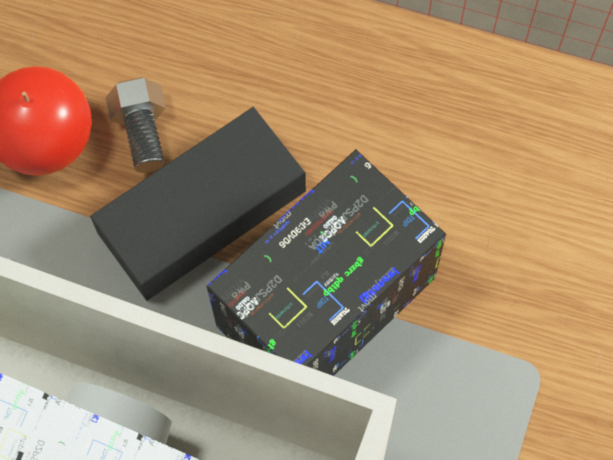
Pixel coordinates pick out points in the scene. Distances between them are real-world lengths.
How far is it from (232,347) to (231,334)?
15.7cm

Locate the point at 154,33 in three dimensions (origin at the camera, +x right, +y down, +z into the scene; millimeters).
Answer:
(-100, -129, 987)

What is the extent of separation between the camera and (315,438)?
0.851m

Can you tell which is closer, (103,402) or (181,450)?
(103,402)

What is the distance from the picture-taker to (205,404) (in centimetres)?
87.7

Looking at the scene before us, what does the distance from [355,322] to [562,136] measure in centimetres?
21.6

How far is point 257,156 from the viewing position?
0.919 meters

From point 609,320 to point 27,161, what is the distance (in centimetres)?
36.8

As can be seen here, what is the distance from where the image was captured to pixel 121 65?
97.9 cm

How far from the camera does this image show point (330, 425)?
0.801 meters

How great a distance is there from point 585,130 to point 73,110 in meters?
0.324

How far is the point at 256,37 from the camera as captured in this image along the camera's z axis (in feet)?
3.231

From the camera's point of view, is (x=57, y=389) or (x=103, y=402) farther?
(x=57, y=389)

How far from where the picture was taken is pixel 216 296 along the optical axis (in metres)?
0.837

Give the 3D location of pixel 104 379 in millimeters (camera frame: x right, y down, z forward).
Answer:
(-122, 90, 907)

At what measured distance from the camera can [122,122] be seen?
95.7 cm
